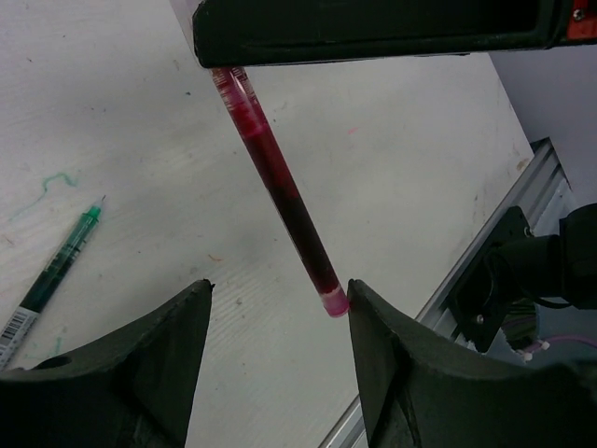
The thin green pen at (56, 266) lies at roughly 17.8 cm from the camera.
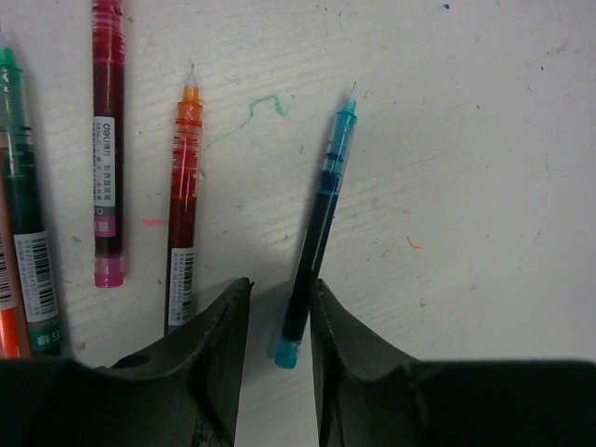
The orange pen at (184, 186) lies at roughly 13.2 cm from the camera.
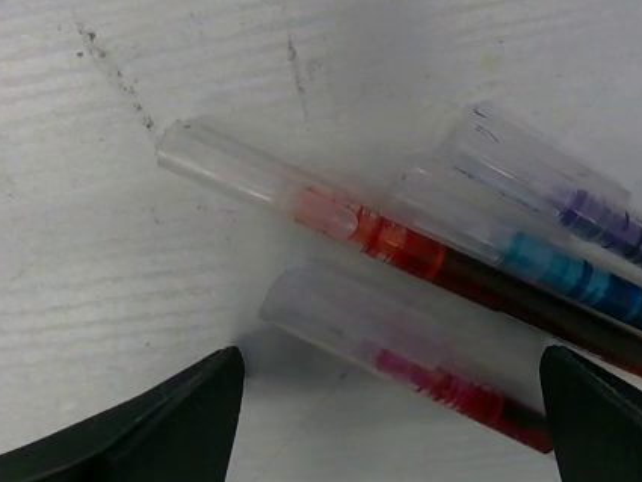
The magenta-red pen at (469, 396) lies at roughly 14.8 cm from the camera.
